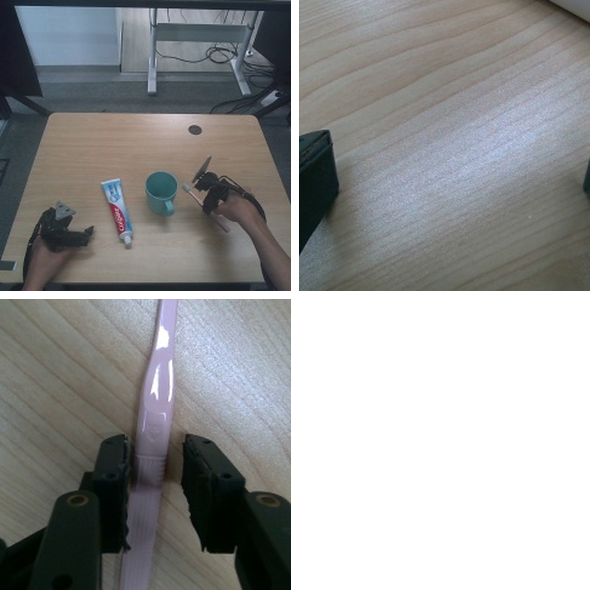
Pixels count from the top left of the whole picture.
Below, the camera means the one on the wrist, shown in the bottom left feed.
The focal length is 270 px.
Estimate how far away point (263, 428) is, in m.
0.109
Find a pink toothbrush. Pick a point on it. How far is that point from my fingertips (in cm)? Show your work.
Where the fingertips would meet: pixel (153, 456), depth ≈ 11.2 cm
Pink toothbrush: pixel (155, 404), depth ≈ 10.0 cm
Ahead = object depth - fingertip depth = 10.0 - 11.2 = -1.2 cm
Right of the fingertips ≈ 0.0 cm
Down from the fingertips ≈ -2.0 cm
Straight-line distance = √(ahead² + right² + down²) = √((-1.2)² + 0.0² + (-2.0)²) = 2.3 cm
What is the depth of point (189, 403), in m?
0.106
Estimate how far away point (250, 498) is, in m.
0.069
